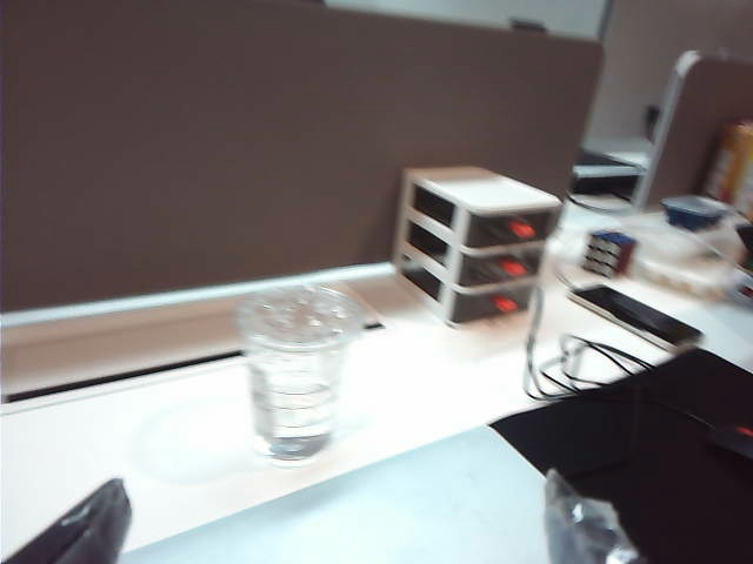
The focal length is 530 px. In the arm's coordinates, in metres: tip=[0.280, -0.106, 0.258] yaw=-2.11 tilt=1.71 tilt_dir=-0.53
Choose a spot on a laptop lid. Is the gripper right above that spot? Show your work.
Laptop lid: pixel (390, 505)
Going straight down, the gripper lands: below the image
Error right in the image ≈ 0.020 m
Error up in the image ≈ 0.211 m
Image right, in the arm's axes = (cos(yaw), sin(yaw)) = (cos(-2.11), sin(-2.11)) = (-0.513, -0.858)
Image up, in the arm's axes = (-sin(yaw), cos(yaw)) = (0.858, -0.513)
Move = error right × image right + error up × image up = 0.020 × (-0.513, -0.858) + 0.211 × (0.858, -0.513) = (0.171, -0.125) m
Target = tip + move = (0.280, -0.106) + (0.171, -0.125) = (0.451, -0.231) m
Distance to move = √(0.171² + (-0.125)²) = 0.212 m
Lined up (within 0.02 m)? 0.212 ≥ 0.02, so no
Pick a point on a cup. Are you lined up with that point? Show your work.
Cup: pixel (294, 369)
Going straight down, the gripper lands: below the image
Error right in the image ≈ -0.051 m
Error up in the image ≈ 0.248 m
Image right, in the arm's axes = (cos(yaw), sin(yaw)) = (cos(-2.11), sin(-2.11)) = (-0.513, -0.858)
Image up, in the arm's axes = (-sin(yaw), cos(yaw)) = (0.858, -0.513)
Move = error right × image right + error up × image up = -0.051 × (-0.513, -0.858) + 0.248 × (0.858, -0.513) = (0.239, -0.083) m
Target = tip + move = (0.280, -0.106) + (0.239, -0.083) = (0.519, -0.189) m
Distance to move = √(0.239² + (-0.083)²) = 0.253 m
Lined up (within 0.02 m)? 0.253 ≥ 0.02, so no
